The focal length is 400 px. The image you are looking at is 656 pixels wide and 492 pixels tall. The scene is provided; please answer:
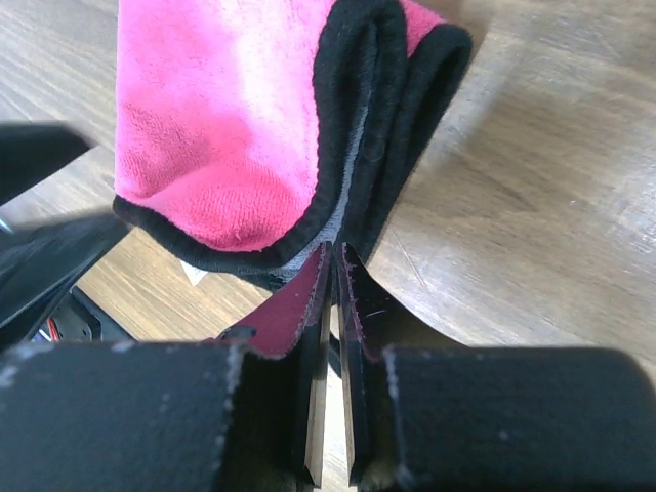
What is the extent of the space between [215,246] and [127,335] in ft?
0.682

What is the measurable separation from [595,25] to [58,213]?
383mm

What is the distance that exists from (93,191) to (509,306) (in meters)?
0.291

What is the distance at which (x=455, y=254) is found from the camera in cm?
16.5

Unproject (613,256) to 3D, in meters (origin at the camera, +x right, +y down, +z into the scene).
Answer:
(0.098, 0.012, 0.136)

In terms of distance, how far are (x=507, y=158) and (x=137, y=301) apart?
282 mm

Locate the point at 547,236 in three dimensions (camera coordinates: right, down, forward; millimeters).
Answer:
(79, 5, 145)

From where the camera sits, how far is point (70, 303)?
13.98 inches

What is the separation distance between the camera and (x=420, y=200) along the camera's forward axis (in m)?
0.167

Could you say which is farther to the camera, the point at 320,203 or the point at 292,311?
the point at 320,203

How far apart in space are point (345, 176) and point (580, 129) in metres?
0.083

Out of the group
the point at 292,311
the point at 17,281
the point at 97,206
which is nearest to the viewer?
the point at 292,311

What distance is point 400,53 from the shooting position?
128 millimetres

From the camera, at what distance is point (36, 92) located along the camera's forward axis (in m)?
0.302

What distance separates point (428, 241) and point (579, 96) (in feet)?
0.242

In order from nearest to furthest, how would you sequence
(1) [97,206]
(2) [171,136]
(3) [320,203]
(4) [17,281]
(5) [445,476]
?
1. (5) [445,476]
2. (4) [17,281]
3. (3) [320,203]
4. (2) [171,136]
5. (1) [97,206]

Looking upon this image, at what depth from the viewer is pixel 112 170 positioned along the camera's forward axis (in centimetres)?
27.7

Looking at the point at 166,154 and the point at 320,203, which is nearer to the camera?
the point at 320,203

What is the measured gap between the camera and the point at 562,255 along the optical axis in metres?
0.144

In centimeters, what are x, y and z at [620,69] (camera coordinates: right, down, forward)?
(8.9, -4.7, 12.3)

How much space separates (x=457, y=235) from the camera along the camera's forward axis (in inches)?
6.40

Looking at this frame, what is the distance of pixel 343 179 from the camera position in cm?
15.9
